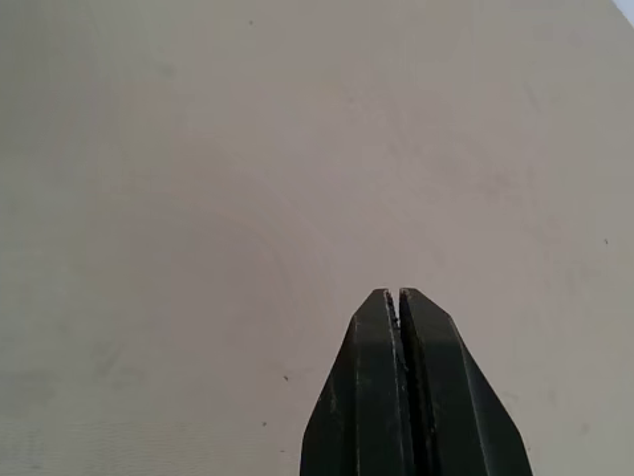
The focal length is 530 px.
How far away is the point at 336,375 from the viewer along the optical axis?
3.06 inches

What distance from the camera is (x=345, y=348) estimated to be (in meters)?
0.081

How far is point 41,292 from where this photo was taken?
0.145 metres

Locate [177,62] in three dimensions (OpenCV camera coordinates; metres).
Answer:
(-0.054, -0.067, 0.198)

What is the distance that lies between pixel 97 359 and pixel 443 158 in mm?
190

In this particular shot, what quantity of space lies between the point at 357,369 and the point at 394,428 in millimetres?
11

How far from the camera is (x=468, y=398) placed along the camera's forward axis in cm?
7.0

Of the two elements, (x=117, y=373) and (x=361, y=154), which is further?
(x=361, y=154)

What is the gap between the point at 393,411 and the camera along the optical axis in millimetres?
68

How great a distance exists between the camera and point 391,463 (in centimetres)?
6.3

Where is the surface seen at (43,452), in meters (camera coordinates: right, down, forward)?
(-0.069, 0.055, 0.133)

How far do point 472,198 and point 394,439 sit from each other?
0.218m

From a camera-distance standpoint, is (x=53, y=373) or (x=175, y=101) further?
(x=175, y=101)

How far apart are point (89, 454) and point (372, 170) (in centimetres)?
15.5

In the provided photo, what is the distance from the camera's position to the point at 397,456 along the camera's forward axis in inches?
2.49

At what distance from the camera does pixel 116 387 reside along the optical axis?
0.475 ft

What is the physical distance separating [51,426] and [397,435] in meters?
0.108

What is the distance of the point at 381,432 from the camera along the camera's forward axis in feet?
0.216

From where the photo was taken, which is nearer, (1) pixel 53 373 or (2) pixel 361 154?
(1) pixel 53 373

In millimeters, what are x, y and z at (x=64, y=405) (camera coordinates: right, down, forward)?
(-67, 44, 139)
